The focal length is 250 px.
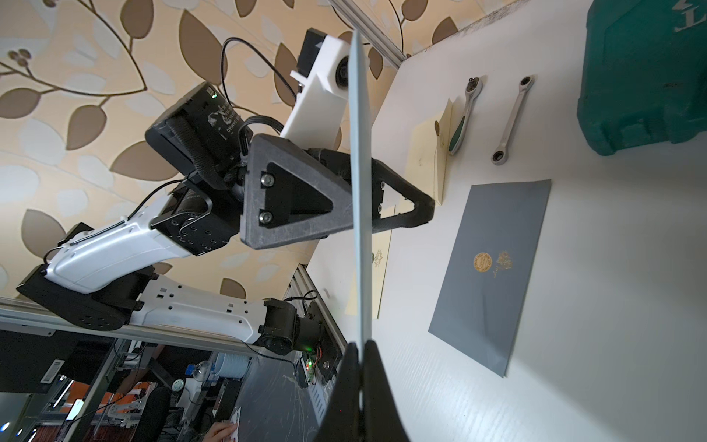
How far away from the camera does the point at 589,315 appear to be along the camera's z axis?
0.752 feet

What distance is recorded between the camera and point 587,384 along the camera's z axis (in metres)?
0.21

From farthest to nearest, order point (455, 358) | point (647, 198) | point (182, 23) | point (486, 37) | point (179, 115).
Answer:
point (182, 23) > point (486, 37) > point (455, 358) > point (647, 198) > point (179, 115)

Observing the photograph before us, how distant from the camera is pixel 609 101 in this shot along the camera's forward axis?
0.23m

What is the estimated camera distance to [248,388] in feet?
2.68

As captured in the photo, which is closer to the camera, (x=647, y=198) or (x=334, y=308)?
(x=647, y=198)

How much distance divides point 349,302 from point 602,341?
1.354ft

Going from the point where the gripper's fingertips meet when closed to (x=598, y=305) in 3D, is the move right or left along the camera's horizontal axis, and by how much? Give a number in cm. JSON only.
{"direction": "right", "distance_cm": 21.8}

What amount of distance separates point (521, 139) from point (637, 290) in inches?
8.49

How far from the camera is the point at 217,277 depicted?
75.3 centimetres

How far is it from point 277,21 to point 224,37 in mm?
146

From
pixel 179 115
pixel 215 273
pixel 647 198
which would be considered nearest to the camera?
pixel 179 115

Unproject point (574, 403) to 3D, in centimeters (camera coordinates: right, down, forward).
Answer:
(18.9, 15.3, 21.7)

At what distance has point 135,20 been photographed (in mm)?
539

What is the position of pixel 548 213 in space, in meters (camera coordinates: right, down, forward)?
(0.221, -0.003, 0.289)

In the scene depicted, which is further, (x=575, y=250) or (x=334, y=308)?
(x=334, y=308)

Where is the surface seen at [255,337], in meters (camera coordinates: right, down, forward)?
(-0.197, 0.214, 0.469)

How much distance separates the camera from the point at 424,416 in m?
0.32

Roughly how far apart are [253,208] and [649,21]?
386 mm

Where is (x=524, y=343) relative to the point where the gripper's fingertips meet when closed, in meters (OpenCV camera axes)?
(0.174, 0.075, 0.166)

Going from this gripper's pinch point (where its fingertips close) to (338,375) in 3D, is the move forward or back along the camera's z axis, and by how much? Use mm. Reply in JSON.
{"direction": "back", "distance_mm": 17}

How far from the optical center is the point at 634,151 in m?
0.25

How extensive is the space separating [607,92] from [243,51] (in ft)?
2.47

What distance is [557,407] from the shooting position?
0.22 meters

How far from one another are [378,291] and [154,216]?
36.2 cm

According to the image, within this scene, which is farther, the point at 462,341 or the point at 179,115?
the point at 462,341

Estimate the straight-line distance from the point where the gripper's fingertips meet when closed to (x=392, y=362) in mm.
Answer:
342
